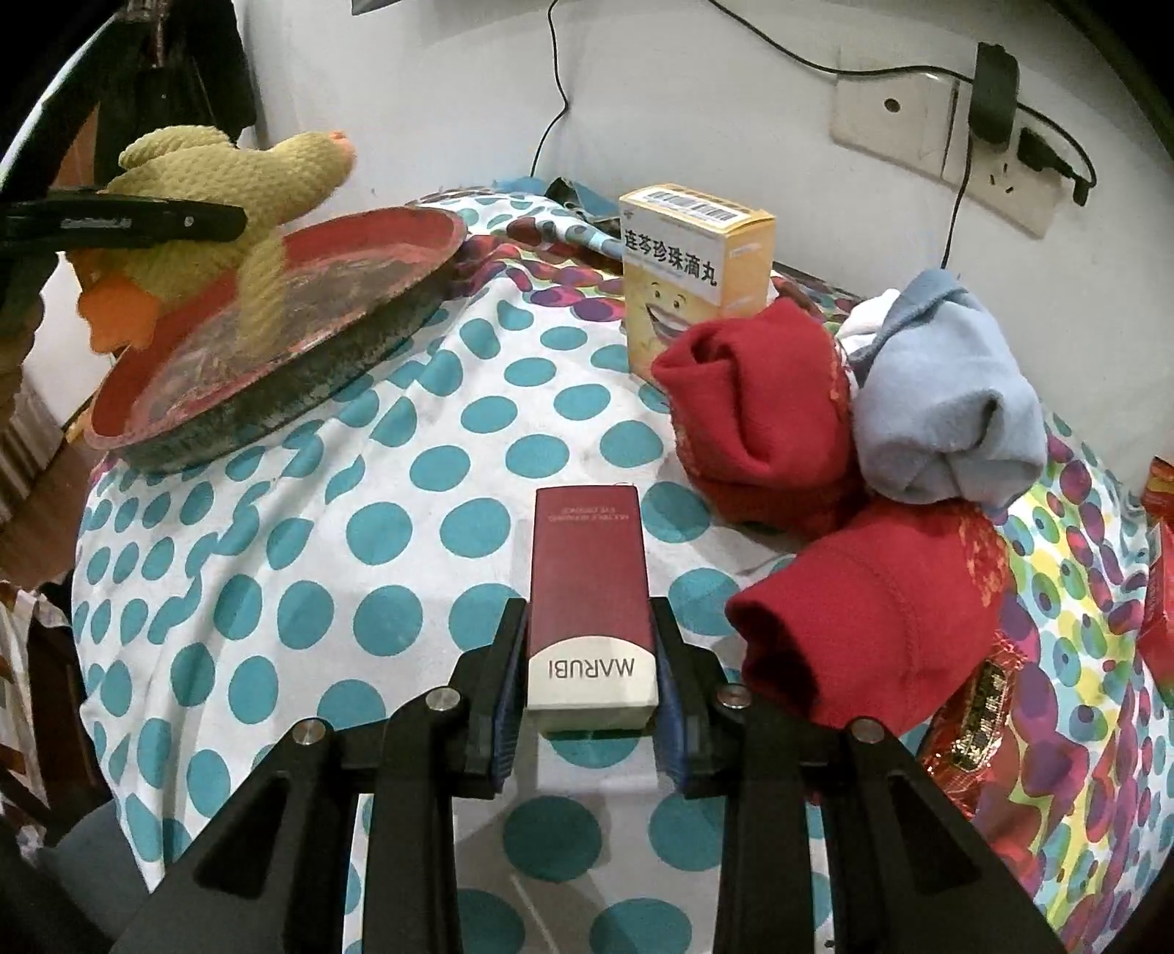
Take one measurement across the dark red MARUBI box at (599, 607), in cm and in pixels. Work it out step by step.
Real size ≈ 2.8 cm
Edge pixels: (528, 610), (650, 606)
Apparent size = √((650 - 528)² + (610 - 606)²) = 122 px
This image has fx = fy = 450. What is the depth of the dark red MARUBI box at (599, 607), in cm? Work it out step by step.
Distance from the camera = focal length · real size / apparent size = 450 · 2.8 / 122 = 10.3 cm
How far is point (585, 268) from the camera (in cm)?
28.6
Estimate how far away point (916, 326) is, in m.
0.108
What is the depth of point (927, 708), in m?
0.082
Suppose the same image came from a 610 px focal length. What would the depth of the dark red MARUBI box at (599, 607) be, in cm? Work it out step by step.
Distance from the camera = focal length · real size / apparent size = 610 · 2.8 / 122 = 14.0 cm
